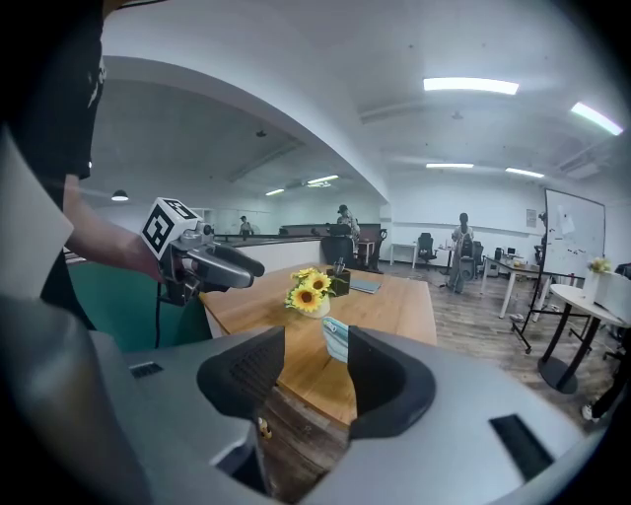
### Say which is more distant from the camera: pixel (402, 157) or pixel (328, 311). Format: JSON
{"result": "pixel (402, 157)"}

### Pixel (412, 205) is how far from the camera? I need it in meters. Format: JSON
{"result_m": 4.14}

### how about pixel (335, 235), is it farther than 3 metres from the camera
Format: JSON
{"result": false}

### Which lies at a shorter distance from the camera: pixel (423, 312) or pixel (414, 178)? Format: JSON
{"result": "pixel (423, 312)"}

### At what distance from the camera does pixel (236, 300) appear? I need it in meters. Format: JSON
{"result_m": 0.61}

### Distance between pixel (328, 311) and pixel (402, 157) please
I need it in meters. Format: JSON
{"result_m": 4.74}

